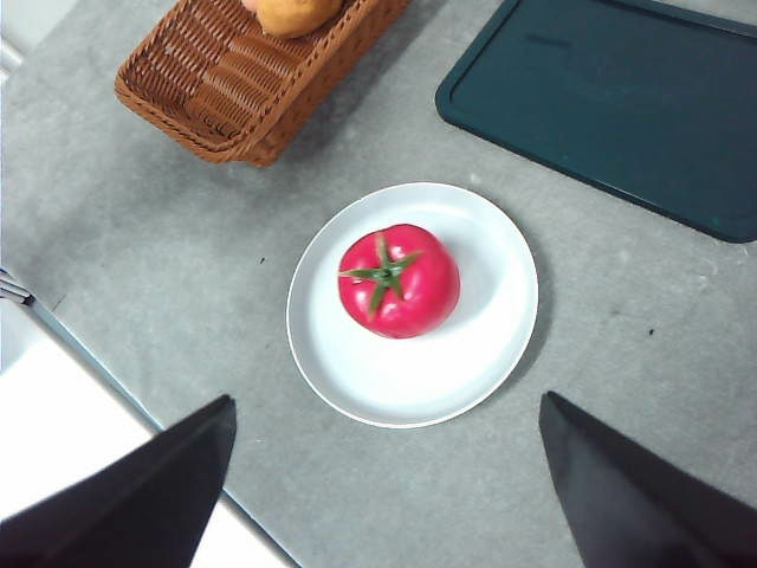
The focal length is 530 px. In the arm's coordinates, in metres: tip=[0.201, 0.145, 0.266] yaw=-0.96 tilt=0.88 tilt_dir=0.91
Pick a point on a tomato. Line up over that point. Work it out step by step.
Tomato: at (398, 281)
Going straight down, the gripper lands at: (516, 497)
Gap right in the picture ≈ -0.057 m
Gap up in the picture ≈ 0.125 m
Picture right, in the arm's axes = (cos(yaw), sin(yaw)) = (cos(-0.96), sin(-0.96)) = (0.574, -0.819)
Picture up, in the arm's axes = (-sin(yaw), cos(yaw)) = (0.819, 0.574)
Move = gap right × picture right + gap up × picture up = -0.057 × (0.574, -0.819) + 0.125 × (0.819, 0.574) = (0.070, 0.118) m
Goal = tip + move = (0.201, 0.145) + (0.070, 0.118) = (0.271, 0.263) m
Length of the move = √(0.070² + 0.118²) = 0.137 m
Lined up before the move (within 0.02 m)? 0.137 ≥ 0.02, so no
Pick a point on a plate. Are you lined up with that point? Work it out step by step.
Plate: at (473, 355)
Going straight down, the gripper lands at: (516, 497)
Gap right in the picture ≈ -0.019 m
Gap up in the picture ≈ 0.089 m
Picture right, in the arm's axes = (cos(yaw), sin(yaw)) = (cos(-0.96), sin(-0.96)) = (0.574, -0.819)
Picture up, in the arm's axes = (-sin(yaw), cos(yaw)) = (0.819, 0.574)
Move = gap right × picture right + gap up × picture up = -0.019 × (0.574, -0.819) + 0.089 × (0.819, 0.574) = (0.062, 0.067) m
Goal = tip + move = (0.201, 0.145) + (0.062, 0.067) = (0.263, 0.212) m
Length of the move = √(0.062² + 0.067²) = 0.091 m
Lined up (within 0.02 m)? 0.091 ≥ 0.02, so no
